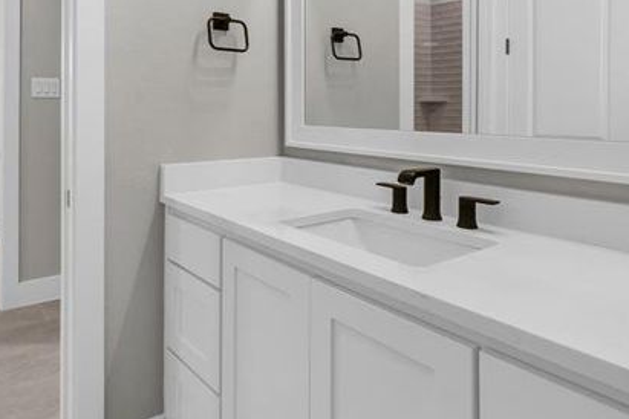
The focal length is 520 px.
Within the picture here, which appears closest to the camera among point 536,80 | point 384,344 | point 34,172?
point 384,344

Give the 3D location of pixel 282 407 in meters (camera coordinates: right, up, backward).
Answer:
(-0.09, -0.42, -1.25)

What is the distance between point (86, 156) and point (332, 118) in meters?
0.82

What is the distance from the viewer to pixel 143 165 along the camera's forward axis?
1580mm

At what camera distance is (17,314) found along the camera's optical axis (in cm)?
275

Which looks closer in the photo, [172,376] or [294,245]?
[294,245]

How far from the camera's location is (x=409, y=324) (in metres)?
0.94

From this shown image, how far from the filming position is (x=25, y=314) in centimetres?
276

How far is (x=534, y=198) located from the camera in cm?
131

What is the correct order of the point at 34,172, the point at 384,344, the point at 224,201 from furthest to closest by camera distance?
the point at 34,172
the point at 224,201
the point at 384,344

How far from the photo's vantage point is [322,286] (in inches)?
42.9

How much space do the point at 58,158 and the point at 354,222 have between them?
2.12 m

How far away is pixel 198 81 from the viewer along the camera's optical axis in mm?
1652

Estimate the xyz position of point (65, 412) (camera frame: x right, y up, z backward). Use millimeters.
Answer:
(-769, -604, -1621)

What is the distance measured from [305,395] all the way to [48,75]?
2435 mm

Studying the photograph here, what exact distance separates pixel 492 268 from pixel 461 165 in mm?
477

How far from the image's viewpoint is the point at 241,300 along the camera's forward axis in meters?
1.33

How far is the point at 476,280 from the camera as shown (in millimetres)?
970

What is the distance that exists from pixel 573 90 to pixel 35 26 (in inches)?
105

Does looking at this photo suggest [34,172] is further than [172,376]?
Yes

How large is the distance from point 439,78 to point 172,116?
815 mm

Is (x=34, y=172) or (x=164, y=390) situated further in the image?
(x=34, y=172)

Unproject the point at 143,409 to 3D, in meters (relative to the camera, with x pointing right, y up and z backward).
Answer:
(-0.55, -0.61, -1.72)
